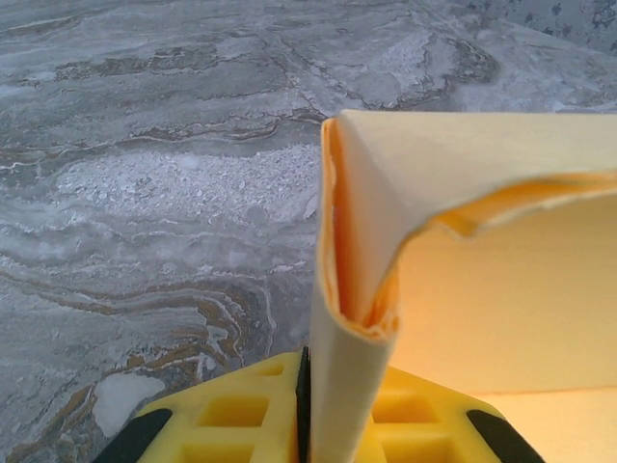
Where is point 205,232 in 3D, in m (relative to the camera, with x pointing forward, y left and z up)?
(0.178, 0.050, 0.000)

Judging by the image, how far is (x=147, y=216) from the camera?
7.06 inches

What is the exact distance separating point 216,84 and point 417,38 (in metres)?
0.239

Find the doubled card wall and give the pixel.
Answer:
(352, 289)

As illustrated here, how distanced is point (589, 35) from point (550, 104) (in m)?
0.275

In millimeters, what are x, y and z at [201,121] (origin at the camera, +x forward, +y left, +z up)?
(239, 71, 70)

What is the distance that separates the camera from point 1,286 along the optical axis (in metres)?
0.145

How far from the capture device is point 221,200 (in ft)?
0.636

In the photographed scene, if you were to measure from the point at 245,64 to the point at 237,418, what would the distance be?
0.950 feet

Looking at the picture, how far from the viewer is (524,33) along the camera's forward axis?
459 mm

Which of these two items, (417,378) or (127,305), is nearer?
(417,378)

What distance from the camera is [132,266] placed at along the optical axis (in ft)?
0.523

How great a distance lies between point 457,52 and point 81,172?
1.189 feet

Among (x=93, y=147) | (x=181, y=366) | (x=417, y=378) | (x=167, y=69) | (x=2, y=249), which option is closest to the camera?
(x=417, y=378)

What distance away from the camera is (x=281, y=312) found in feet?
0.507

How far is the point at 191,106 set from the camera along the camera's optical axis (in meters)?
0.249

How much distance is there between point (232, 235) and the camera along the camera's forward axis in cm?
17.8

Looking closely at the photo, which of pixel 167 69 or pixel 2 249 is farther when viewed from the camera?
pixel 167 69
